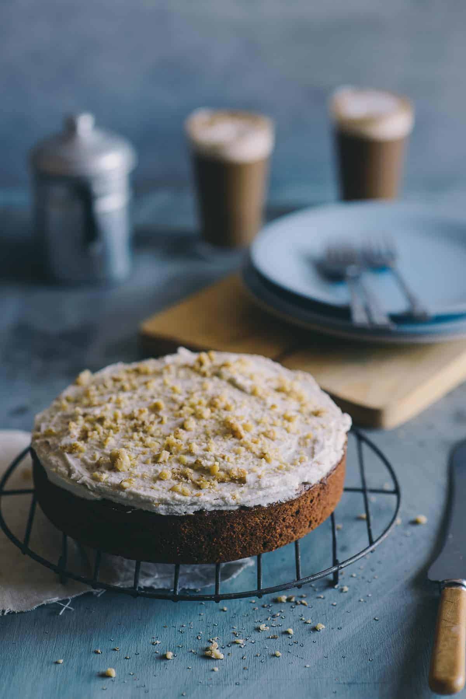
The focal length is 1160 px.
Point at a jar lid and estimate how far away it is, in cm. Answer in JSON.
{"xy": [83, 151], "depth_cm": 110.9}
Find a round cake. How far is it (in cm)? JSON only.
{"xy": [191, 458], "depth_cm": 72.9}
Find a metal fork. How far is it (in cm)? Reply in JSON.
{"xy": [388, 260], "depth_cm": 103.3}
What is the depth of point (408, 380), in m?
0.91
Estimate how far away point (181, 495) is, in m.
0.70
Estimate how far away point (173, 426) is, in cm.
75.8
